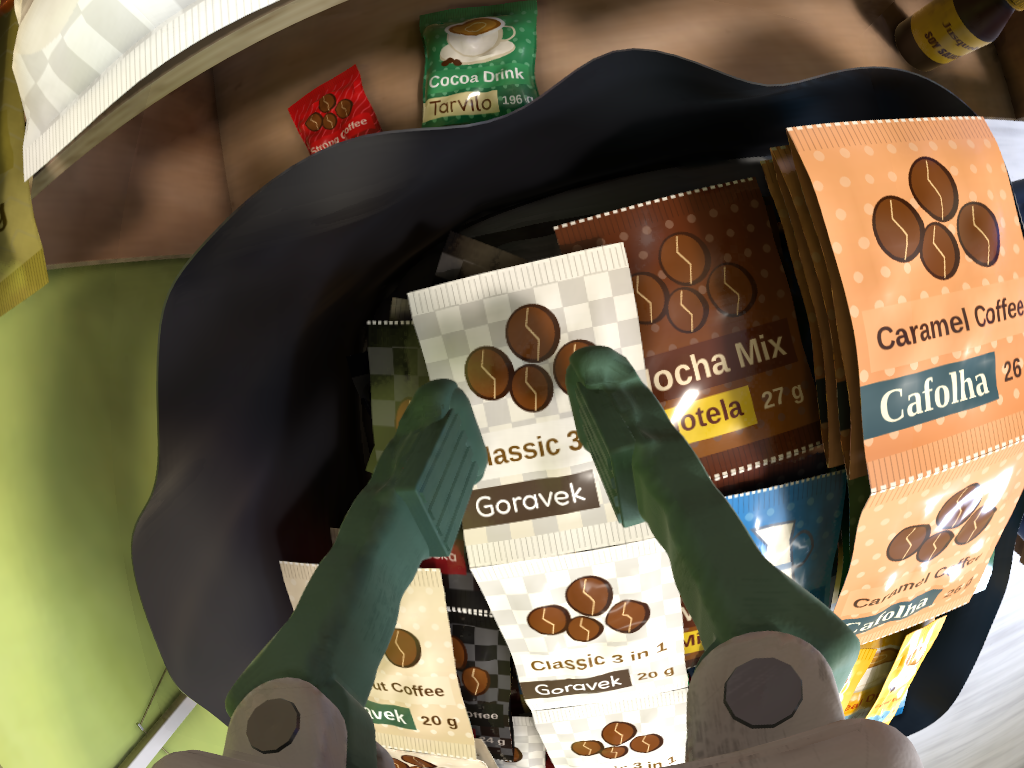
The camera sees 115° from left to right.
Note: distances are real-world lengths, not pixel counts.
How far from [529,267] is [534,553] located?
9.8cm

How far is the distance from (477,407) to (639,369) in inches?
2.19

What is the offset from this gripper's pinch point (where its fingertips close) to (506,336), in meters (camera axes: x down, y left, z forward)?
(-0.023, 0.005, 0.031)

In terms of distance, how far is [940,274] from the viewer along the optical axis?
10.9 cm

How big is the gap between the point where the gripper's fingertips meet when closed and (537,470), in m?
0.042

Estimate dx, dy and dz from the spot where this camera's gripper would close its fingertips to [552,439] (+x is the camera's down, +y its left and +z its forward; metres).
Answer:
(0.011, -0.010, 0.034)

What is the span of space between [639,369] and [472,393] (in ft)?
0.185

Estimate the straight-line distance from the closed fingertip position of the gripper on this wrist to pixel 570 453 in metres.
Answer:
0.040

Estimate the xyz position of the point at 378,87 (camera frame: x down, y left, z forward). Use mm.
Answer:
(-260, 117, 387)

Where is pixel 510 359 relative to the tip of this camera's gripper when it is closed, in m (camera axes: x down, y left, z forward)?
(-0.016, 0.004, 0.032)

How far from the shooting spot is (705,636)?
67 millimetres

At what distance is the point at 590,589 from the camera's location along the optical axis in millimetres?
178

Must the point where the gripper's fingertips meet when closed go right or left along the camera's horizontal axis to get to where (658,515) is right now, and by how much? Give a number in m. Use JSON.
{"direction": "right", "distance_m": 0.023}

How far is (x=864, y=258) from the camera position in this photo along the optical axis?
0.373 feet

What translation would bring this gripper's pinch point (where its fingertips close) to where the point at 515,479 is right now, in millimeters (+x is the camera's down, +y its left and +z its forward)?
(25, 2, 38)

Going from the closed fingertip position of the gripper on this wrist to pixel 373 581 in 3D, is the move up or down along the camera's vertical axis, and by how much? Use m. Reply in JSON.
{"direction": "down", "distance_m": 0.029}

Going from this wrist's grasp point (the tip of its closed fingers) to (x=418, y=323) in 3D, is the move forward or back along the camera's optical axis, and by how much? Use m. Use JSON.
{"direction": "forward", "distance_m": 0.037}

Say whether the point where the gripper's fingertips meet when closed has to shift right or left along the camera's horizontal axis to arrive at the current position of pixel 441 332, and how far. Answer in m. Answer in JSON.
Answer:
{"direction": "left", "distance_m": 0.027}

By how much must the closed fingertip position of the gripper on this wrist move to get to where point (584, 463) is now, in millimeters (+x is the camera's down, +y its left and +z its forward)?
(19, -21, 33)

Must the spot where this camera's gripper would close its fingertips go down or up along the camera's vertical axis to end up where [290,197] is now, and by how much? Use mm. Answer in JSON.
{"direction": "up", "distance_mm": 50}
